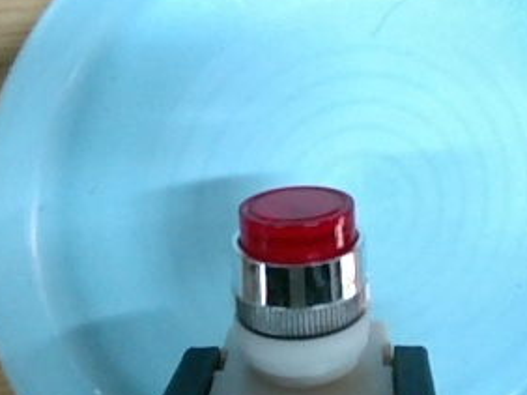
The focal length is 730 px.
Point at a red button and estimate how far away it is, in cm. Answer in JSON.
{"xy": [290, 227], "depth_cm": 14.1}
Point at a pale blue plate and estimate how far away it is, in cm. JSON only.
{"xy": [393, 27], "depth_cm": 19.7}
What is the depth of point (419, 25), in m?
0.20
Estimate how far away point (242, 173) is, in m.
0.19
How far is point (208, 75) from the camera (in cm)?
18.5
